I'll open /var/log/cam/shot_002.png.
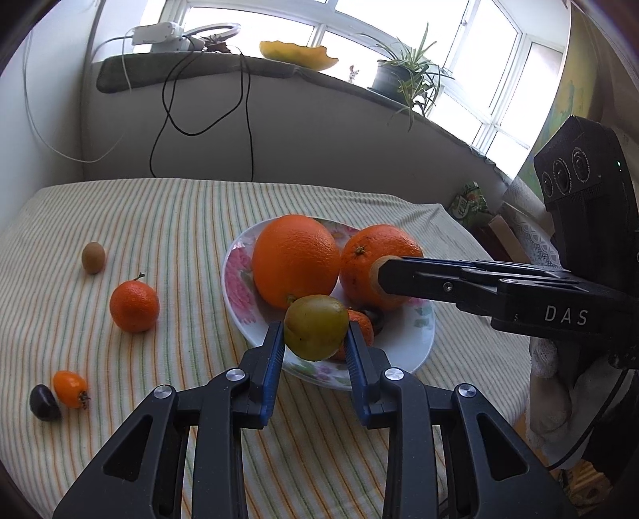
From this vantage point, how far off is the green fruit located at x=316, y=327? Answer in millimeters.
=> around 102 millimetres
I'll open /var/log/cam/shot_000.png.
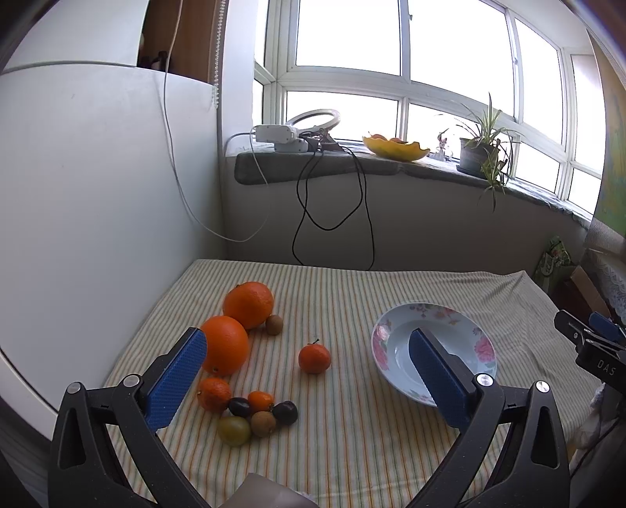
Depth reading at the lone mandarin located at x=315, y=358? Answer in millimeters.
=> around 246 millimetres
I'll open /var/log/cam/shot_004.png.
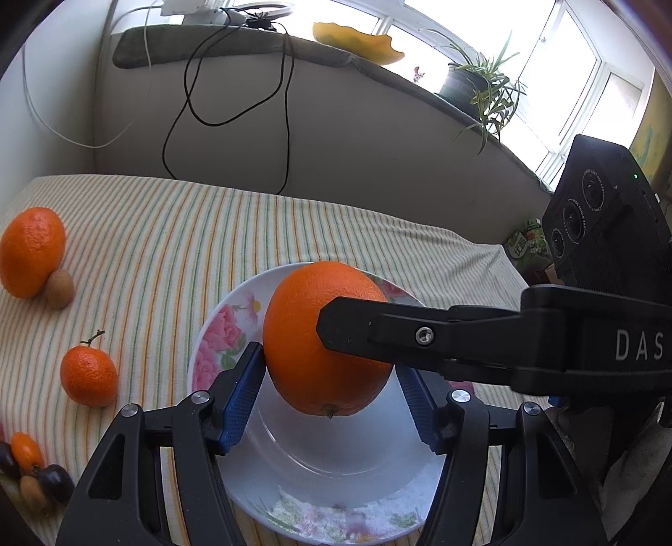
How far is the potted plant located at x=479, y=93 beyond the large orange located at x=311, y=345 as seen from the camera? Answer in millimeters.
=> around 212 millimetres
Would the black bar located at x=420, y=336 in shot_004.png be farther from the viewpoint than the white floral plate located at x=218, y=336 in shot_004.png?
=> nope
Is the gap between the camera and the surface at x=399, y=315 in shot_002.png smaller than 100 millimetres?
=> nope
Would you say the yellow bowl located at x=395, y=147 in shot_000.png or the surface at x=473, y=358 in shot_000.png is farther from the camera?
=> the yellow bowl located at x=395, y=147 in shot_000.png
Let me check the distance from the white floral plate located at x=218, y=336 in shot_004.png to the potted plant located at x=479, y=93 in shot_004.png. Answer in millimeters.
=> around 505 millimetres
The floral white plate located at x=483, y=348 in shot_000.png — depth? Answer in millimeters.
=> around 237 millimetres
